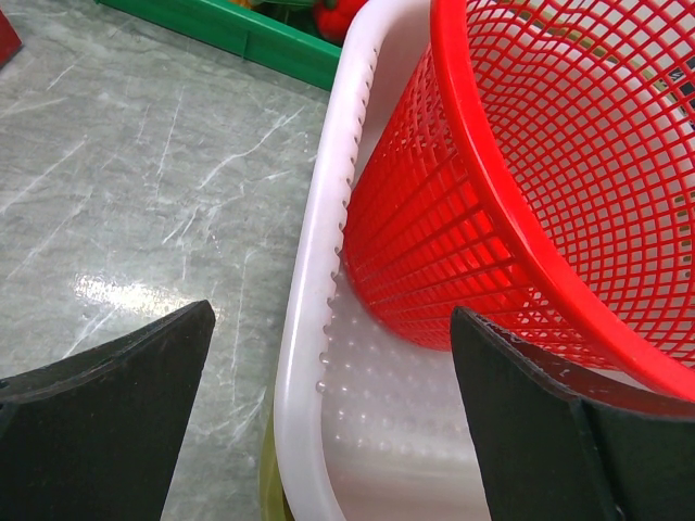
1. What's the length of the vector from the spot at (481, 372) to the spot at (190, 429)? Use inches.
10.4 inches
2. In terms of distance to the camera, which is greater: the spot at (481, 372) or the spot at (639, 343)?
the spot at (639, 343)
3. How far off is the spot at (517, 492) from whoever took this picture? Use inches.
3.6 inches
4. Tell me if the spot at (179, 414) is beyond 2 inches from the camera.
yes
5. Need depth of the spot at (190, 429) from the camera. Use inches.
12.3 inches
